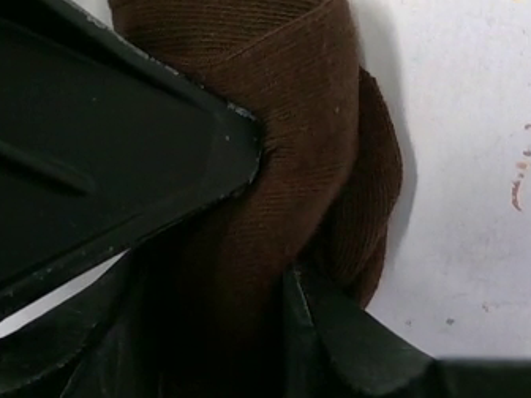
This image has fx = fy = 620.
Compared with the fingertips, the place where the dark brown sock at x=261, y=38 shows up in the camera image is higher.
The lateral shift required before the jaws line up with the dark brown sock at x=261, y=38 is 8 millimetres to the right.
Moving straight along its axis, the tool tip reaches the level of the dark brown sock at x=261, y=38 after 6 millimetres.
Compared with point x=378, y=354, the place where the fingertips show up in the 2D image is higher.
